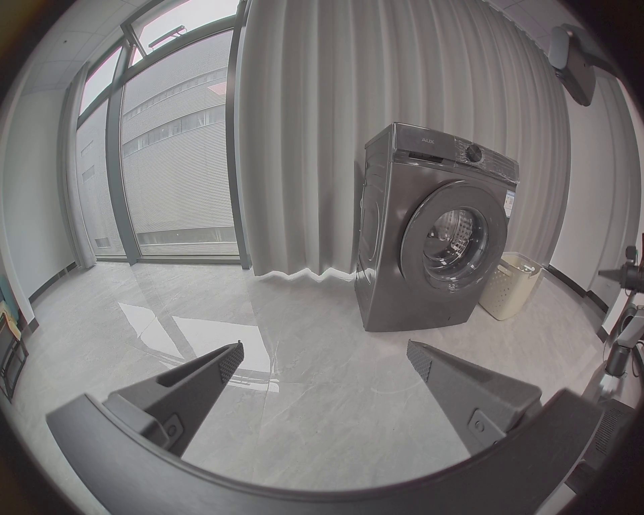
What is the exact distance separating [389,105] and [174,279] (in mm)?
1893

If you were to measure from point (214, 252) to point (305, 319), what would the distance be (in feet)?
3.703

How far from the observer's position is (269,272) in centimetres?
122.9

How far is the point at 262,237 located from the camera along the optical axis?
43.47 inches

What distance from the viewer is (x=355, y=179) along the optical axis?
921mm

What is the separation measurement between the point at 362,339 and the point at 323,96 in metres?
1.255

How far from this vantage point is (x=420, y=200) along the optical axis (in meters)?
0.493

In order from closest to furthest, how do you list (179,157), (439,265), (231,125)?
(439,265), (231,125), (179,157)

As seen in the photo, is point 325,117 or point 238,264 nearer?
point 325,117

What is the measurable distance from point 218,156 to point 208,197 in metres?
0.343

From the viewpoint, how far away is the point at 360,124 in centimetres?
79.1

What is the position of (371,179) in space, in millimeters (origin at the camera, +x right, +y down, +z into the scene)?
(212, -326, 679)

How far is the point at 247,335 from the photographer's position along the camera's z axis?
0.742m

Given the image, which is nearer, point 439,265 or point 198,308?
point 439,265

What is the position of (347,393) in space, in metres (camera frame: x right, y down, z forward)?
(0.095, 0.481, 0.513)

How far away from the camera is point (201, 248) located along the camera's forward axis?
1429 millimetres

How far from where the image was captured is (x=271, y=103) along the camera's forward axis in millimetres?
735

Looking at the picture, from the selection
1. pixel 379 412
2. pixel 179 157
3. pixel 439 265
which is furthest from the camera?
pixel 179 157

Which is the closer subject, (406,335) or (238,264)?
(406,335)

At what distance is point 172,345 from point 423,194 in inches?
48.11

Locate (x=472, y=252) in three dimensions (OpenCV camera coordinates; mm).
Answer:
(639, -18, 587)

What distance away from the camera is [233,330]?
0.765 metres

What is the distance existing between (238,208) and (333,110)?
2.774 feet
